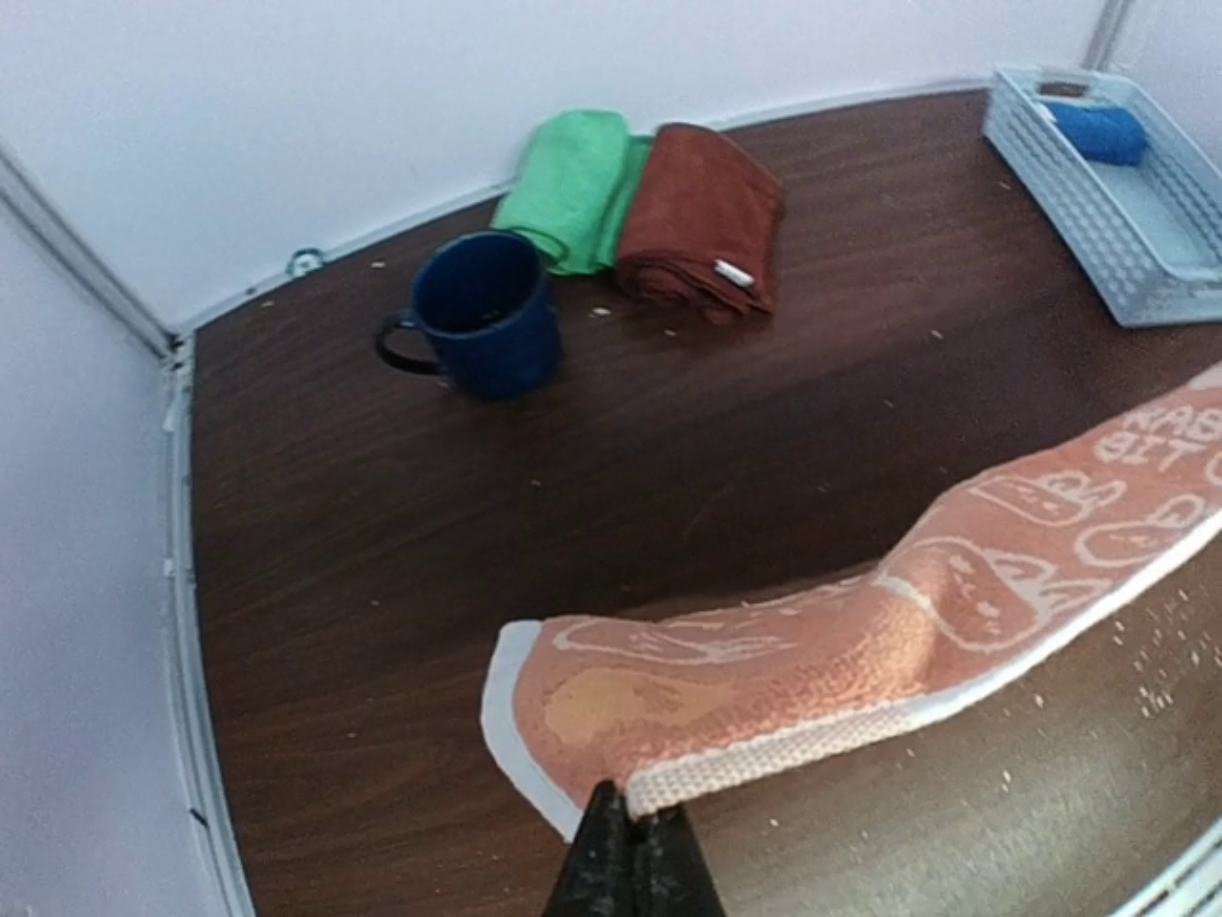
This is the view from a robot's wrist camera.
**Measure the width of the dark blue mug from the image. Round it.**
In reality, the dark blue mug is 4 in wide.

**Along the viewing direction, how far away is the dark blue mug? Round it.**
The dark blue mug has a depth from the camera of 17 in.

**i need the depth for the green towel
Round it.**
The depth at the green towel is 18 in.

**Judging from the image, how far is the green towel at (569, 199) from the dark blue mug at (482, 304)? Round it.**
The green towel at (569, 199) and the dark blue mug at (482, 304) are 4 in apart.

